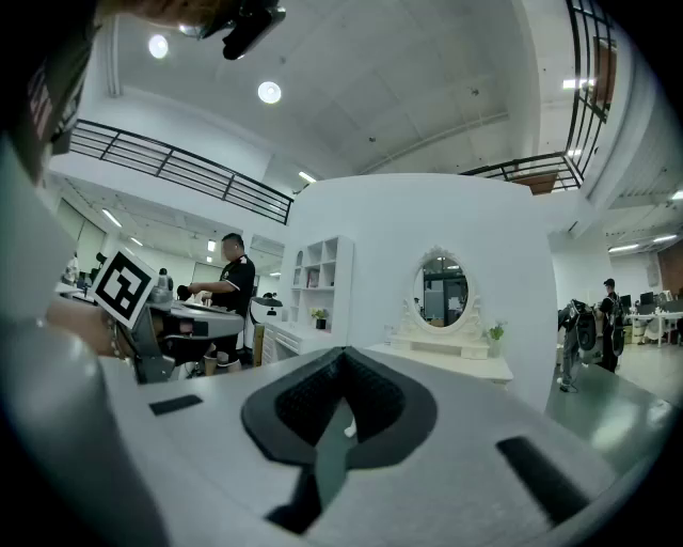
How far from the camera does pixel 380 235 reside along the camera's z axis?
1.79m

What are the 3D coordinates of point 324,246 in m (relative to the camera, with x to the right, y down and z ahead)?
(-0.255, -0.289, 2.092)

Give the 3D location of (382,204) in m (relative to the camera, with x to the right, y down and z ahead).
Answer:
(0.473, -0.787, 1.887)

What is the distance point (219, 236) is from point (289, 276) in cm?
263.0

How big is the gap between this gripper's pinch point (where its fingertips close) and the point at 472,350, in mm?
1212

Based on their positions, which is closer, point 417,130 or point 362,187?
point 362,187

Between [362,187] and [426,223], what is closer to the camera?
[426,223]

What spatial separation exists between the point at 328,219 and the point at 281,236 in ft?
5.39

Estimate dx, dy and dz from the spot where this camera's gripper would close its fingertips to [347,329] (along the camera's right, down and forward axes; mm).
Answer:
(42, 656, 1680)

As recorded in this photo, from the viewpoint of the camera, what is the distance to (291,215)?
388.1cm

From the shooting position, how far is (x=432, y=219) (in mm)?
1390

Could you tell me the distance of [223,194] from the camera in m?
2.89

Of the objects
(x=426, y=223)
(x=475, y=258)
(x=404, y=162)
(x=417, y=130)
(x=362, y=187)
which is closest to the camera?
(x=475, y=258)

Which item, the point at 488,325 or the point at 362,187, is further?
the point at 362,187

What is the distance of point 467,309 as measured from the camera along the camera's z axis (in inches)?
39.61

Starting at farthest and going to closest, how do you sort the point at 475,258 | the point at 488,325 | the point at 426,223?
the point at 426,223, the point at 475,258, the point at 488,325

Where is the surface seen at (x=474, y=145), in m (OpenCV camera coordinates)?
(4.152, -3.910, 3.530)

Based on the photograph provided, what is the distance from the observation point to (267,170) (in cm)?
434.9

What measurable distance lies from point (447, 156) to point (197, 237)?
328.18 inches

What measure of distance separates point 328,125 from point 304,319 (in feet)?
17.96

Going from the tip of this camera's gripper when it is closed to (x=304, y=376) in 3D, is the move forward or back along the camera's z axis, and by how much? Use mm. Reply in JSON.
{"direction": "back", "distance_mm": 35}

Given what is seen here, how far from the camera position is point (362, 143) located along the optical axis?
181.47 inches

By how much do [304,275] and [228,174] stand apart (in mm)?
3210

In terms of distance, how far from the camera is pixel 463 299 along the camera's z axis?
1.07 meters

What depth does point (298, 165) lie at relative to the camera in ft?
15.29

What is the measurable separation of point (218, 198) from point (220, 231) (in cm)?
86.6

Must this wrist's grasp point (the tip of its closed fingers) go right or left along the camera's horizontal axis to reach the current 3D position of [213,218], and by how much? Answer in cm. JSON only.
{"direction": "left", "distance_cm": 261.1}
